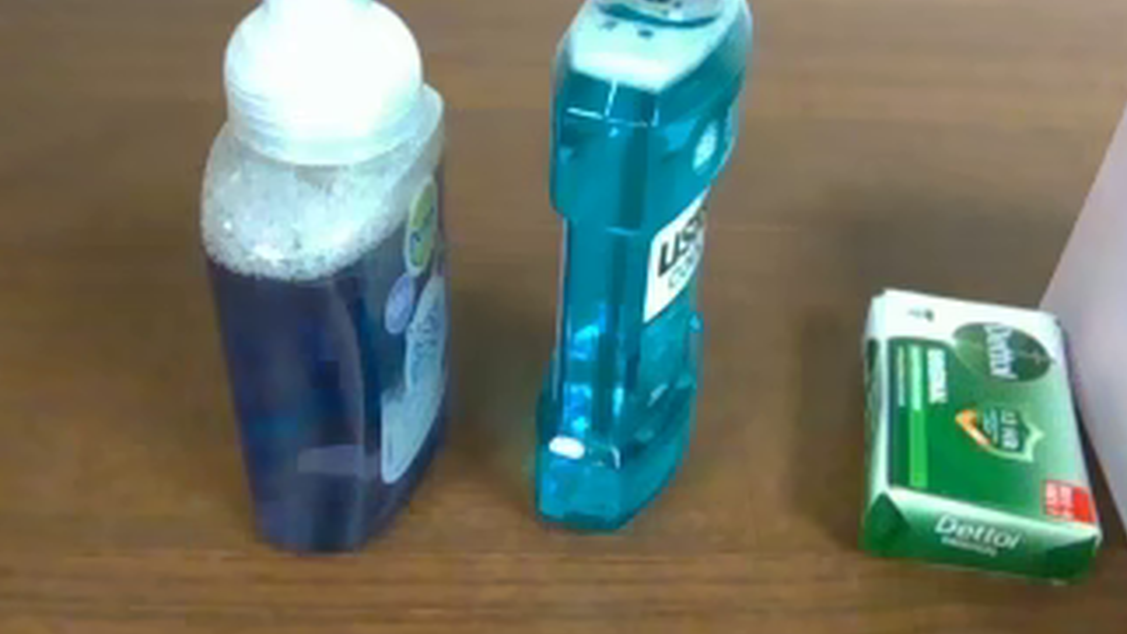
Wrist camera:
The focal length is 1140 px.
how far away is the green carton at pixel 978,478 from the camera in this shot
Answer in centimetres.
Somewhere near 29.0 centimetres.
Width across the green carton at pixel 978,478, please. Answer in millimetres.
About 54 millimetres, judging by the image.
